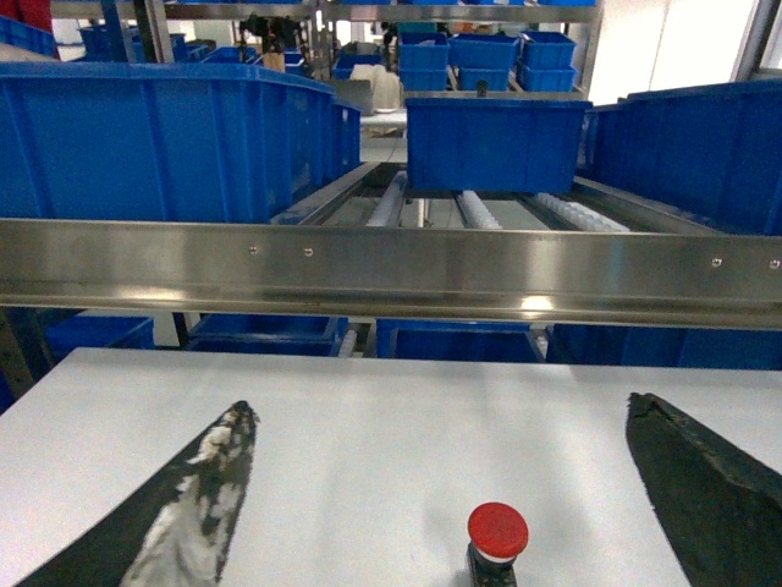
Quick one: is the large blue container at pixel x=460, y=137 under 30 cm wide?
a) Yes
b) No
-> a
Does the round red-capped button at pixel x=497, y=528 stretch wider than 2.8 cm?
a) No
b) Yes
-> b
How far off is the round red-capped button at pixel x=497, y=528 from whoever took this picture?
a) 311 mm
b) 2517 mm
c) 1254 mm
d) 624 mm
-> a
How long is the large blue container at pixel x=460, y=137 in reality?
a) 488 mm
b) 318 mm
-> b
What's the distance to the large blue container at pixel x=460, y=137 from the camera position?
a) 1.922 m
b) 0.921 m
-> b
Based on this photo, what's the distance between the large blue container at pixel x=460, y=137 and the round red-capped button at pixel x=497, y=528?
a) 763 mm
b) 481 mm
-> a
